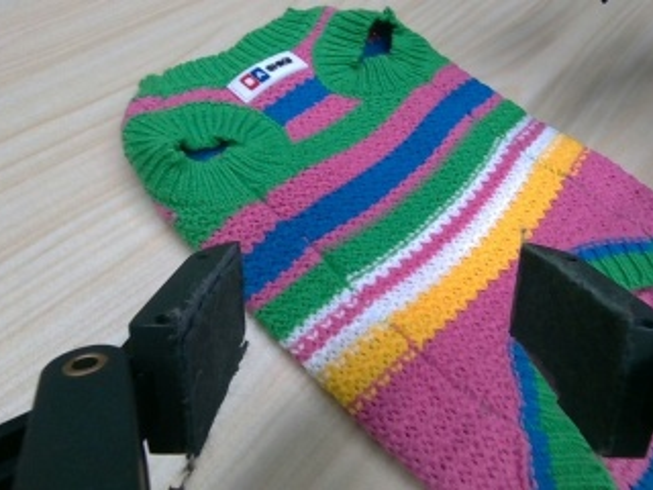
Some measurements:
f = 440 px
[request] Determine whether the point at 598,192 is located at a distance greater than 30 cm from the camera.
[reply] No.
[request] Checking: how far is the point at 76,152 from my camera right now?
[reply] 18.8 cm.
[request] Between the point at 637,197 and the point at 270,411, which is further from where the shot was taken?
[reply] The point at 637,197.
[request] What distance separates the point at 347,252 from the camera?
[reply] 16.4 cm.
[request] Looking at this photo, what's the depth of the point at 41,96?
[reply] 20.3 cm.
